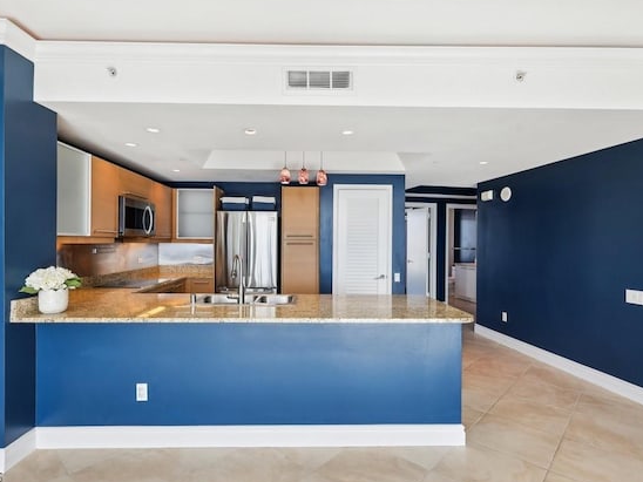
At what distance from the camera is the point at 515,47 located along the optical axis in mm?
2331

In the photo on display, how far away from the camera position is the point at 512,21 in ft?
6.82

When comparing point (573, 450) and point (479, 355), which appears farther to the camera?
point (479, 355)

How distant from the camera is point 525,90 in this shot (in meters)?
2.38

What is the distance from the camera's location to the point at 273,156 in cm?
436

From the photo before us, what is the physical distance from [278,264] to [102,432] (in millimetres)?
2869

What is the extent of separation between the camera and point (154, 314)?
2.32 m

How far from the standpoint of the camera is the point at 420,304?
9.42ft

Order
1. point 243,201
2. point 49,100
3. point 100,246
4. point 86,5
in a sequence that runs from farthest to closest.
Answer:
point 243,201, point 100,246, point 49,100, point 86,5

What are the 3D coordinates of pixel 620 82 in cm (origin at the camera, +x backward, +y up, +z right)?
(-239, 99, 186)

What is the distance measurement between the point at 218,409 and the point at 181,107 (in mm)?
2029

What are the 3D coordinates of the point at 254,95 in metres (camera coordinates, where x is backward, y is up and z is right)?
(-2.34, 0.91, -0.43)

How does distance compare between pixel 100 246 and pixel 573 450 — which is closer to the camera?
pixel 573 450

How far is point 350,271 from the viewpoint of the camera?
4832 mm

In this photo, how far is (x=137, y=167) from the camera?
431 centimetres

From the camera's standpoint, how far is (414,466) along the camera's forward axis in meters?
2.32

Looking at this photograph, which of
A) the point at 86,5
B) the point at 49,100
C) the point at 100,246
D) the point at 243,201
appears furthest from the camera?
the point at 243,201

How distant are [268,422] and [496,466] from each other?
1.47 metres

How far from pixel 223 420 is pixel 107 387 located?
81 cm

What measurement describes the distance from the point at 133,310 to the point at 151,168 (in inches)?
98.6

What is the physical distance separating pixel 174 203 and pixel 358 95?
141 inches

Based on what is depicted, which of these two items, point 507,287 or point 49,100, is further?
point 507,287

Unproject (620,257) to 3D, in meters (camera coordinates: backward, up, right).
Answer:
(-3.55, -0.15, 2.76)
